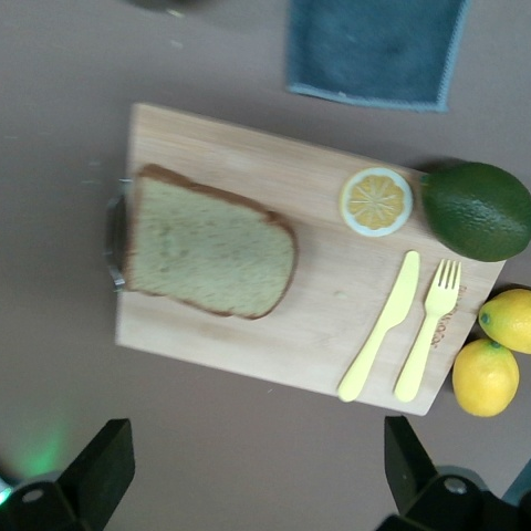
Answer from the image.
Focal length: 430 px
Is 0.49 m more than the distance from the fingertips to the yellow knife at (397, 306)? yes
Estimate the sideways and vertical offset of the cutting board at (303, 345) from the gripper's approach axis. right 0.029 m, down 0.046 m
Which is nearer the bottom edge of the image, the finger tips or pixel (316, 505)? pixel (316, 505)
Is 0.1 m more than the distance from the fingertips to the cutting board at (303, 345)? no
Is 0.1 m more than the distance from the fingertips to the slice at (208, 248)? no
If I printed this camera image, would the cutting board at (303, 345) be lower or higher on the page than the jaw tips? higher
